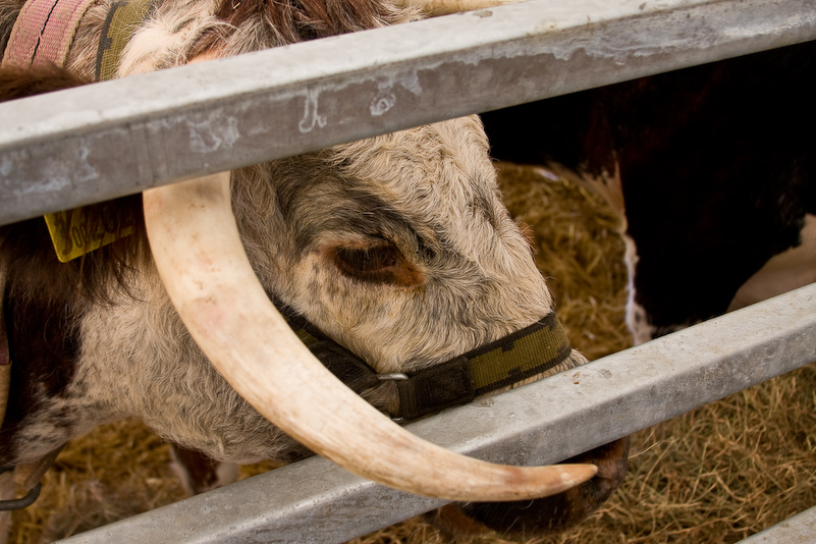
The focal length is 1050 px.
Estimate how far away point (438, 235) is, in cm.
80.8
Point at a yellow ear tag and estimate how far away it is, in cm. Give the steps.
Location: (82, 232)
Opposite edges: (50, 232), (132, 230)
Size in the image = √((132 − 50)² + (232 − 230)²) = 82 px
Physical size ≈ 5.5 cm
Depth = focal length × physical size / size in the image = 1050 × 5.5 / 82 = 70.4 cm
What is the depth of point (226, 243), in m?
0.636
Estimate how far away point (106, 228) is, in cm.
71.5
